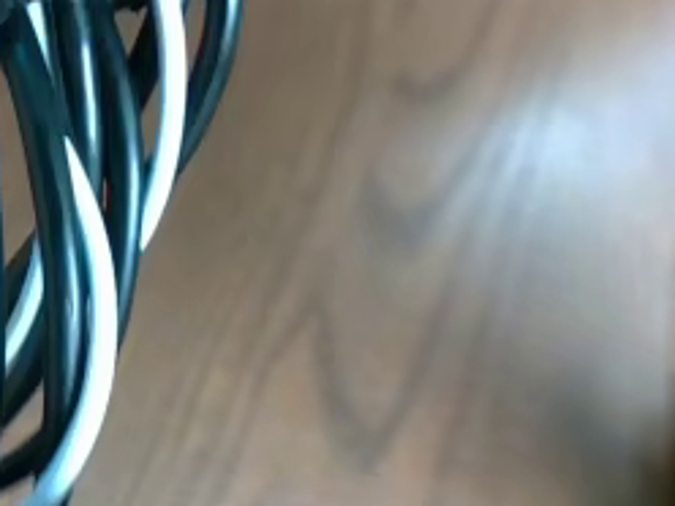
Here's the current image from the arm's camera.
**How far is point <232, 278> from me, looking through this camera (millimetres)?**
322

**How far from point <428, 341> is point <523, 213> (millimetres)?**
100

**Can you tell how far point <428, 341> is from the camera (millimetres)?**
367

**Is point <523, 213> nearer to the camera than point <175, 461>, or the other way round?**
point <175, 461>

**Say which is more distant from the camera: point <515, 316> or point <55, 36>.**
point <515, 316>

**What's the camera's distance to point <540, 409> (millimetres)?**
390

